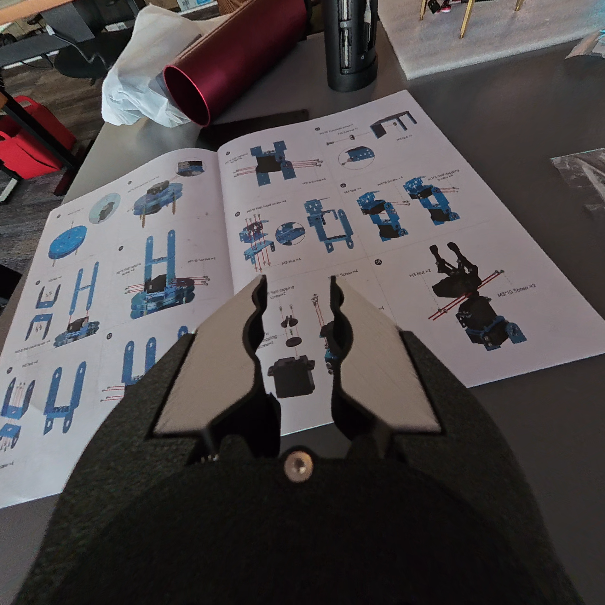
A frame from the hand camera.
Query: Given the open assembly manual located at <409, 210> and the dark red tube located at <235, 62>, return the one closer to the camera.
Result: The open assembly manual
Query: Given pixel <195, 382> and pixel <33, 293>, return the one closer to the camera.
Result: Pixel <195, 382>
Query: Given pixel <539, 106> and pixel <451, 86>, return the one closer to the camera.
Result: Pixel <539, 106>
